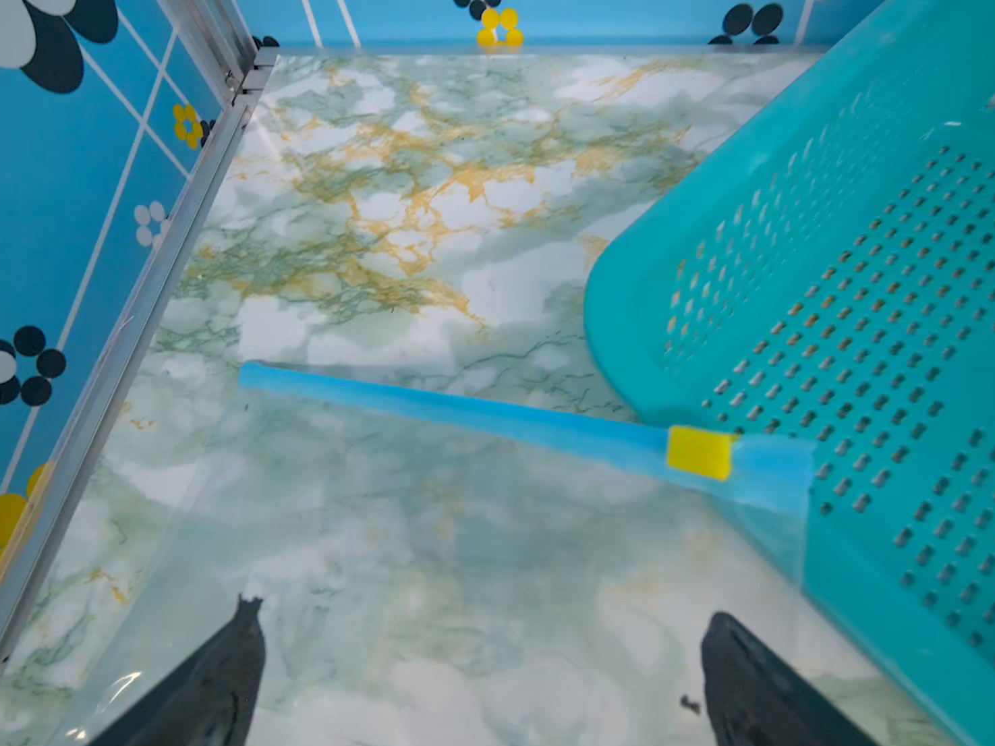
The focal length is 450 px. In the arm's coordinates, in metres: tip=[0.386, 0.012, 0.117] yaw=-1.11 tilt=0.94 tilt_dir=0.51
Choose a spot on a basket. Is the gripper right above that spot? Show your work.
Basket: at (851, 293)
Where the gripper would land: (492, 632)
Offset right in the image ≈ 0.198 m
Offset up in the image ≈ 0.151 m
Image right, in the arm's axes = (cos(yaw), sin(yaw)) = (cos(-1.11), sin(-1.11)) = (0.445, -0.896)
Image up, in the arm's axes = (-sin(yaw), cos(yaw)) = (0.896, 0.445)
Move = offset right × image right + offset up × image up = 0.198 × (0.445, -0.896) + 0.151 × (0.896, 0.445) = (0.223, -0.110) m
Goal = tip + move = (0.386, 0.012) + (0.223, -0.110) = (0.609, -0.098) m
Length of the move = √(0.223² + (-0.110)²) = 0.249 m
Lined up (within 0.02 m)? 0.249 ≥ 0.02, so no
